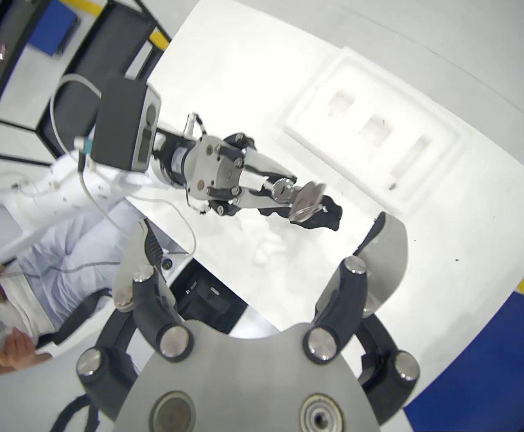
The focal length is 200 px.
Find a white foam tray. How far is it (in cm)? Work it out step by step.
Location: (377, 135)
Opposite edges: (313, 81), (441, 178)
Apparent size = √((441 - 313)² + (178 - 81)²) = 161 px
True size ≈ 32.1 cm
Depth = focal length · true size / apparent size = 200 · 32.1 / 161 = 39.9 cm
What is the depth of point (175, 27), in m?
1.33
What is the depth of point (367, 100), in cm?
38.3
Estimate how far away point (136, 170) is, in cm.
15.4
